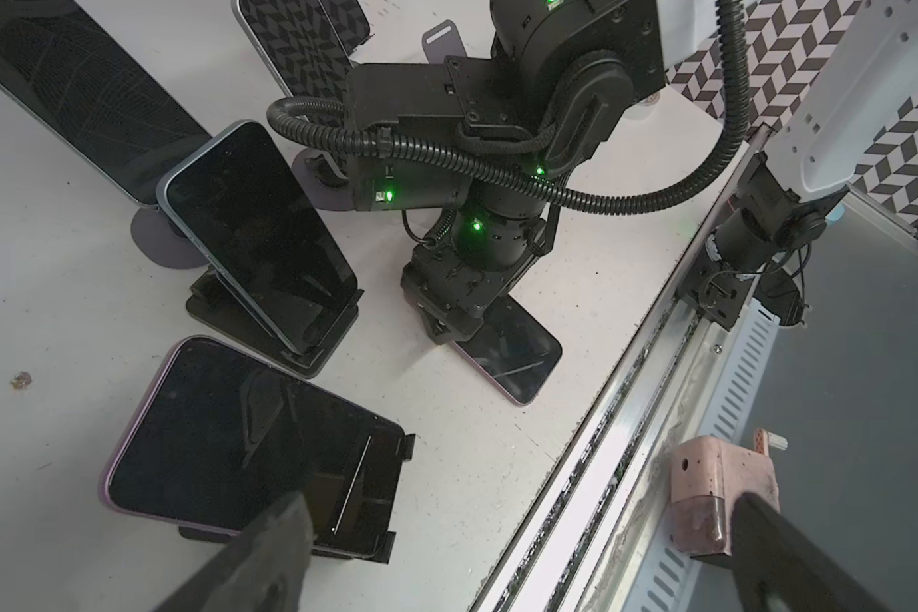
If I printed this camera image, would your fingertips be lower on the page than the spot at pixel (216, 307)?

yes

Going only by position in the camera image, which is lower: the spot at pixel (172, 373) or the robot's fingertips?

the robot's fingertips

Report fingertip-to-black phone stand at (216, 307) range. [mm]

about 352 mm

